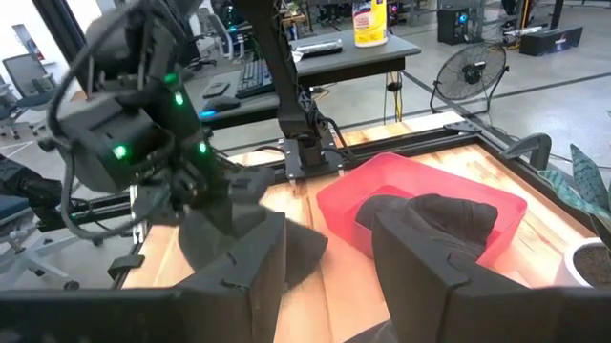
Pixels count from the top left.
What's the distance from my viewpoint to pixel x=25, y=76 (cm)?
384.3 cm

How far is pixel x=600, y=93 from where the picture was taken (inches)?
100.7 in

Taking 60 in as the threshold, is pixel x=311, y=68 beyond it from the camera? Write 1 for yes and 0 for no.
0

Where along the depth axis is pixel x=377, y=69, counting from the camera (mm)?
951 mm

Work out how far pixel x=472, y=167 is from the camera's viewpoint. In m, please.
0.614 m

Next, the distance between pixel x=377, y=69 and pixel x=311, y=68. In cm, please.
20.5 cm

